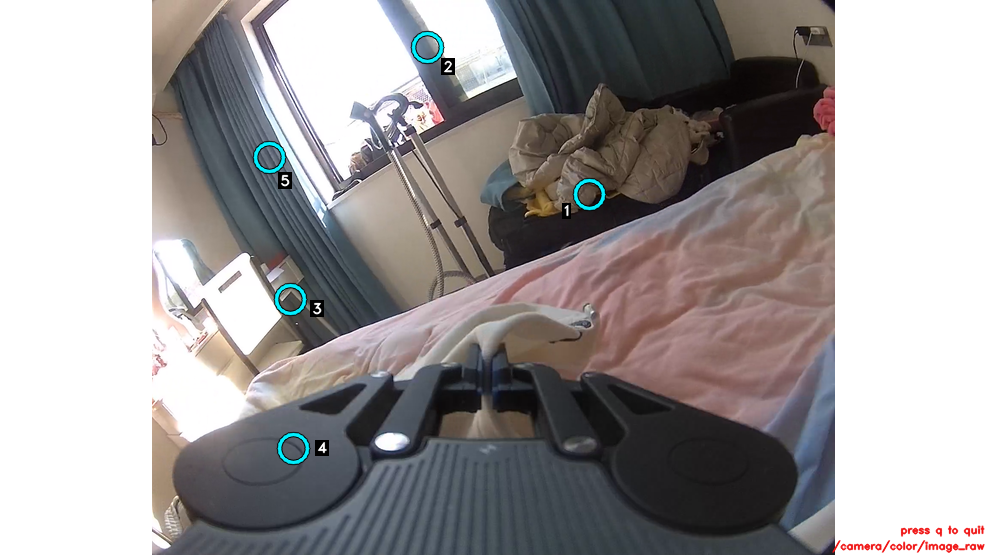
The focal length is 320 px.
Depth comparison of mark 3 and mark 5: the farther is mark 3.
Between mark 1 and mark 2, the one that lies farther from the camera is mark 2.
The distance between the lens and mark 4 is 4.7 centimetres.
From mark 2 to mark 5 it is 100.7 centimetres.
